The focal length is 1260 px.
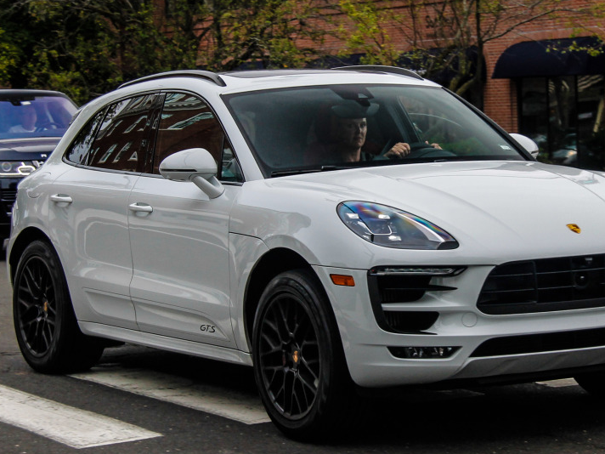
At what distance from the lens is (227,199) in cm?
619

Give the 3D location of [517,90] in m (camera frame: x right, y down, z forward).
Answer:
(5.74, -3.65, 33.53)

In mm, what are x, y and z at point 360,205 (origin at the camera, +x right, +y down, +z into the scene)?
(252, -94, 5462)

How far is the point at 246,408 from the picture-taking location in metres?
6.50

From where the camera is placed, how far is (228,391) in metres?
7.00

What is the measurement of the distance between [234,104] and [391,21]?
26180 millimetres

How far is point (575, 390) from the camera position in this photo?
261 inches

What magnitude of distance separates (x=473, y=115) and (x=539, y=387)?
1567mm

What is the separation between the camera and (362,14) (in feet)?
89.0

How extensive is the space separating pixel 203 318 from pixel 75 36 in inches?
1073

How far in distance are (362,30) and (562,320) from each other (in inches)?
883

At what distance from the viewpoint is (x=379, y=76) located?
712cm

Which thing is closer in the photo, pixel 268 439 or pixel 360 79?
pixel 268 439

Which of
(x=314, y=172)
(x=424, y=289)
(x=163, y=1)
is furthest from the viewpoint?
(x=163, y=1)

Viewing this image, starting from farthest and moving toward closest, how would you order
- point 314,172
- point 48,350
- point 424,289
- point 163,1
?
point 163,1 > point 48,350 > point 314,172 > point 424,289

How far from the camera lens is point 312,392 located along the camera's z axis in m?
5.54

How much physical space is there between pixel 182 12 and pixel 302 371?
22.4m

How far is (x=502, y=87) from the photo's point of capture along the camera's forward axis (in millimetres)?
33701

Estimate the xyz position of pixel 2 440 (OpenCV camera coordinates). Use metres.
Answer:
(-1.41, 1.00, 6.02)

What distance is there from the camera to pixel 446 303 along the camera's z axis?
5148 millimetres

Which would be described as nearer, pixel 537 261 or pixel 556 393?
pixel 537 261

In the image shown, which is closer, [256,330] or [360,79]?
[256,330]

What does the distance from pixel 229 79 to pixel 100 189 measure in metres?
1.07
